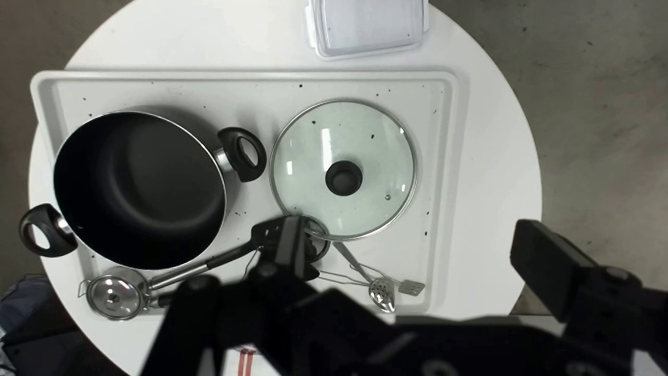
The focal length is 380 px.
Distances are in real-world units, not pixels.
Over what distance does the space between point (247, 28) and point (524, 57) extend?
3.545ft

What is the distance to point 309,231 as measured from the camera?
669 millimetres

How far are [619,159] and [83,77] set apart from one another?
1.660m

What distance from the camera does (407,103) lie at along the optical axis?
61.1 centimetres

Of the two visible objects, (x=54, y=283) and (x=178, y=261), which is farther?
(x=54, y=283)

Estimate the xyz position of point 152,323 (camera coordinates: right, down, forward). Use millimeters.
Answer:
(-361, 267, 761)

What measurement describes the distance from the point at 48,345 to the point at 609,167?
196.7 centimetres

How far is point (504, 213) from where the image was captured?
673 millimetres

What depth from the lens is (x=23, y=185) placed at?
1.360 m

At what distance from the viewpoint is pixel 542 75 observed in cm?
132.0

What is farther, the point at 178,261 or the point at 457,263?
the point at 457,263

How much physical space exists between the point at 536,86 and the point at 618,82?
0.283 meters

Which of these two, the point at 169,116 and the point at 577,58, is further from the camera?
the point at 577,58

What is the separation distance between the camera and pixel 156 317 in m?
0.757

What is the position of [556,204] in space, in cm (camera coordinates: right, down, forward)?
(85.1, 5.8, 147.2)

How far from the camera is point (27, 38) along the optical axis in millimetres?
1208

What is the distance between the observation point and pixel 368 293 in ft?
2.383

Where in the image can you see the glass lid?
(345,173)
